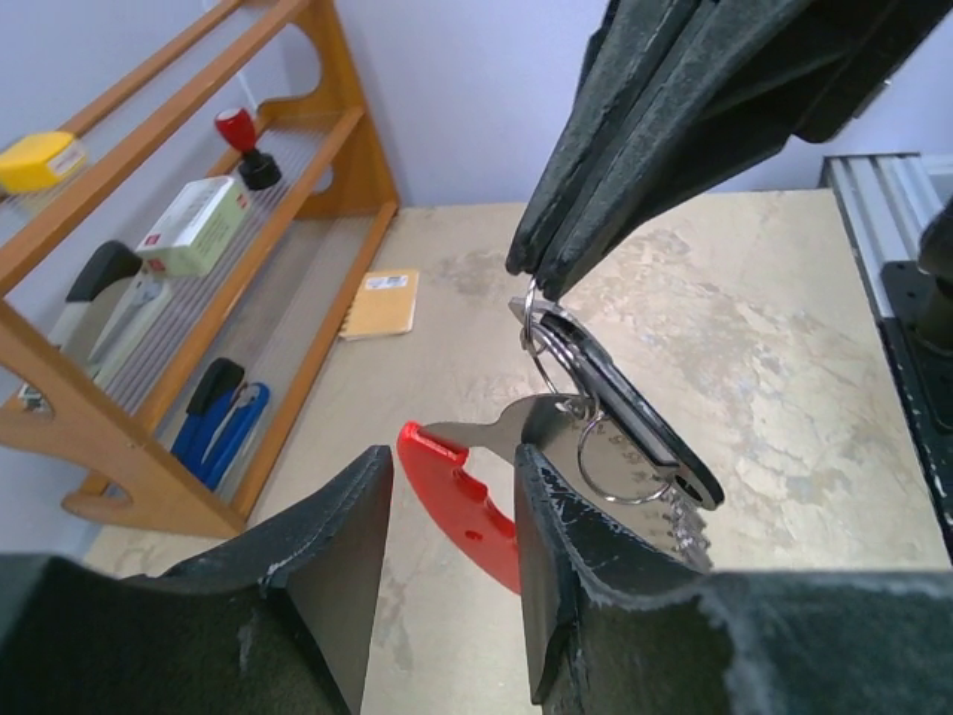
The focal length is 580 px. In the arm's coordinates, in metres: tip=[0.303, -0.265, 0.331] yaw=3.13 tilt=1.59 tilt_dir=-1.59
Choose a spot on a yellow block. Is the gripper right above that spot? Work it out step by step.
Yellow block: at (45, 160)
Going straight down, the gripper lands: below the picture
Error right in the picture ≈ -0.271 m
Error up in the picture ≈ 0.261 m
Picture right, in the arm's axes = (cos(yaw), sin(yaw)) = (cos(3.13), sin(3.13)) = (-1.000, 0.012)
Picture up, in the arm's axes = (-sin(yaw), cos(yaw)) = (-0.012, -1.000)
Move = error right × picture right + error up × picture up = -0.271 × (-1.000, 0.012) + 0.261 × (-0.012, -1.000) = (0.268, -0.264) m
Target = tip + move = (0.303, -0.265) + (0.268, -0.264) = (0.571, -0.529) m
Length of the move = √(0.268² + (-0.264)²) = 0.376 m
Lined up (within 0.02 m)? 0.376 ≥ 0.02, so no
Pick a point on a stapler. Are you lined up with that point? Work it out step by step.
Stapler: at (116, 297)
Going straight down, the gripper lands: below the picture
Error right in the picture ≈ -0.316 m
Error up in the picture ≈ 0.275 m
Picture right, in the arm's axes = (cos(yaw), sin(yaw)) = (cos(3.13), sin(3.13)) = (-1.000, 0.012)
Picture up, in the arm's axes = (-sin(yaw), cos(yaw)) = (-0.012, -1.000)
Move = error right × picture right + error up × picture up = -0.316 × (-1.000, 0.012) + 0.275 × (-0.012, -1.000) = (0.313, -0.279) m
Target = tip + move = (0.303, -0.265) + (0.313, -0.279) = (0.616, -0.544) m
Length of the move = √(0.313² + (-0.279)²) = 0.419 m
Lined up (within 0.02 m)? 0.419 ≥ 0.02, so no
